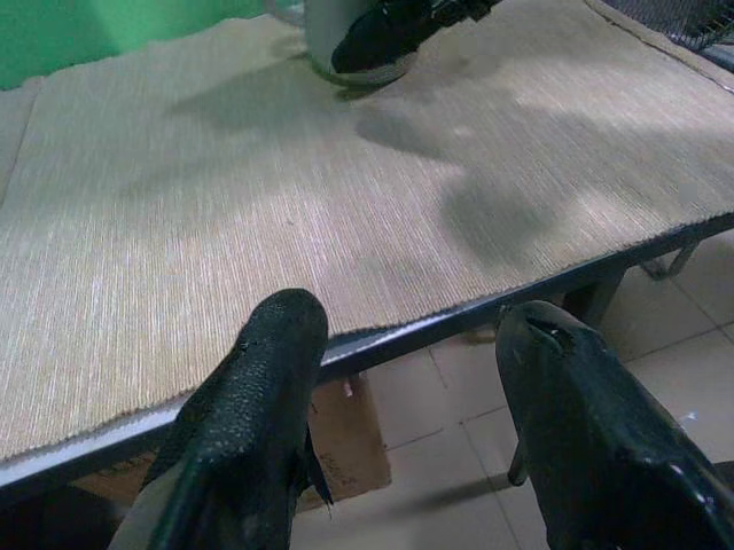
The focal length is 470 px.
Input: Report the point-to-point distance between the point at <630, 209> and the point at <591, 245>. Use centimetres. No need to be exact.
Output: 3
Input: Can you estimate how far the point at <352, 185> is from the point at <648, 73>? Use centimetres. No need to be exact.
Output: 18
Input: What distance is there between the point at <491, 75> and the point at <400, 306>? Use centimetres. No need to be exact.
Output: 16
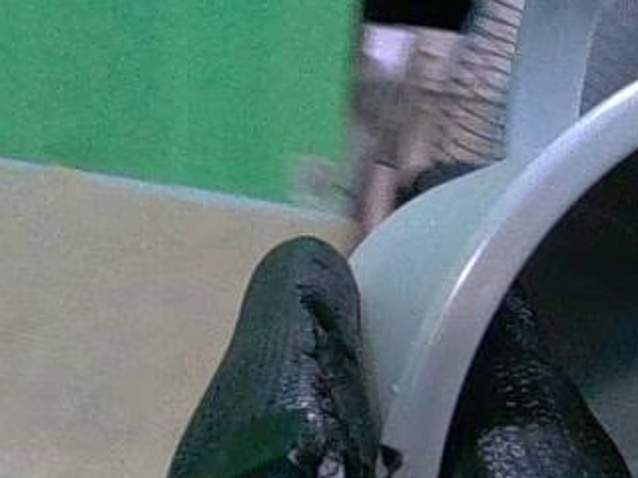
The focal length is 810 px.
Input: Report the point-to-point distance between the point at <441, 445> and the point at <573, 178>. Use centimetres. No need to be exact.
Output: 2
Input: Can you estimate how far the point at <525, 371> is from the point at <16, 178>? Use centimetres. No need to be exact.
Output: 38
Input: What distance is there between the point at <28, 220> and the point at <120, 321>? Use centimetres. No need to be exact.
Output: 9
